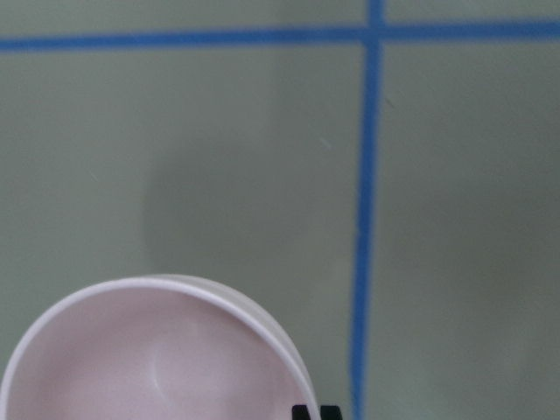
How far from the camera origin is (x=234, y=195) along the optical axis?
282mm

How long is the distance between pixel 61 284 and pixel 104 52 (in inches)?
7.22

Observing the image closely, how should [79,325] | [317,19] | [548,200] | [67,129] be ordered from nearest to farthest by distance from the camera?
[79,325], [548,200], [317,19], [67,129]

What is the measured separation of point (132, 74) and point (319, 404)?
0.883ft

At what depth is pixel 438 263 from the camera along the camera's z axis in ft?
0.829

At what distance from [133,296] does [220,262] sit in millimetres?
106

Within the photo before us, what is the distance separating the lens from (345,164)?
0.860 ft

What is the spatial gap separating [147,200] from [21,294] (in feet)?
0.468

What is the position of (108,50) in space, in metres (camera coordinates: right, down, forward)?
(-0.126, -0.117, 0.296)

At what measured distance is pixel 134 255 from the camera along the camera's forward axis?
305mm

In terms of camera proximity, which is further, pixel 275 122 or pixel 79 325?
pixel 275 122

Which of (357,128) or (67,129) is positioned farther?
(67,129)

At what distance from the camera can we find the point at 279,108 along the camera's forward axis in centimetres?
27.0

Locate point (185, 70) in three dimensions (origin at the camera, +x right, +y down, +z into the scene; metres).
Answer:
(-0.066, -0.097, 0.284)

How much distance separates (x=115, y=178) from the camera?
0.304 meters

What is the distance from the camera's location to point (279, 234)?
0.276 metres

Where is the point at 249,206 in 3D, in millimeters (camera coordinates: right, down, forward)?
(-21, -2, 280)

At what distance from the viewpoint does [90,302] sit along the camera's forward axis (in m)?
0.176

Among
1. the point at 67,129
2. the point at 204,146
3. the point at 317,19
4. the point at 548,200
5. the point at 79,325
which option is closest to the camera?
the point at 79,325

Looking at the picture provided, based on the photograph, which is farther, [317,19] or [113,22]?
[113,22]

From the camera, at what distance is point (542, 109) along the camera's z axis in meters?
0.233

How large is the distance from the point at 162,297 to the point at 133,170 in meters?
0.141

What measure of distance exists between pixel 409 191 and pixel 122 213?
20.8cm
